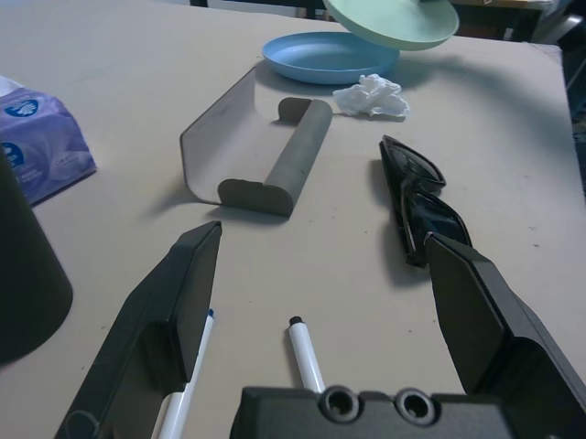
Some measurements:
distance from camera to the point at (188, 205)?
Approximately 27.3 centimetres.
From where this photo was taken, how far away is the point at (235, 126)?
Approximately 33.7 centimetres.
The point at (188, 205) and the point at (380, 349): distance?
Approximately 17.1 centimetres.
